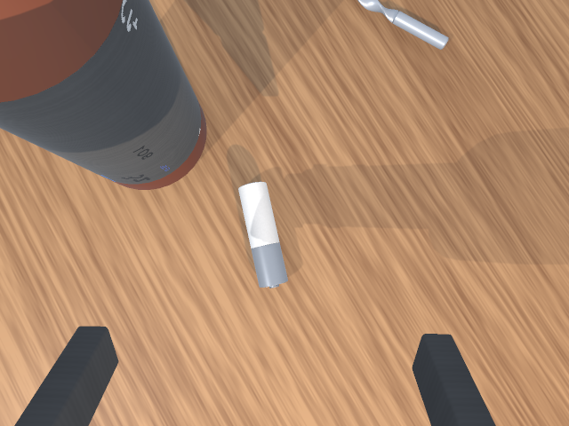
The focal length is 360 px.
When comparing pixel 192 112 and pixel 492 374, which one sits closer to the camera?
pixel 192 112

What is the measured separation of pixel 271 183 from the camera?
187mm

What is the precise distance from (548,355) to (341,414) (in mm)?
107

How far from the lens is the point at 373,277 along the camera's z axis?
182 mm

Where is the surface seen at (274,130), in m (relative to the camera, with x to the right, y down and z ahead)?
(-0.005, -0.044, 0.191)

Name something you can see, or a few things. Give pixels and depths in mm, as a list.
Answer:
- bottle (100, 89): 94 mm
- battery (262, 234): 170 mm

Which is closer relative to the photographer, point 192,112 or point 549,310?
point 192,112

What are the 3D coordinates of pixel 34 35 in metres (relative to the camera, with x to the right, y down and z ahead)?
(-0.049, -0.035, 0.070)

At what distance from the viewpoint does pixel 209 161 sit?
188 mm

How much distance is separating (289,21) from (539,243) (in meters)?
0.18

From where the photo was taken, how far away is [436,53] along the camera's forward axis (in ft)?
0.65

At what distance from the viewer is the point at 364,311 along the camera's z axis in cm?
18.0

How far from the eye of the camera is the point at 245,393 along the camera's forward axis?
0.17m

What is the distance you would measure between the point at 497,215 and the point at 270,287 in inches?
4.88

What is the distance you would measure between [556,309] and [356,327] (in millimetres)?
102

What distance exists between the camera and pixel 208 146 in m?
0.19

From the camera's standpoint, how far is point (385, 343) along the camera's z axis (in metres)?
0.18
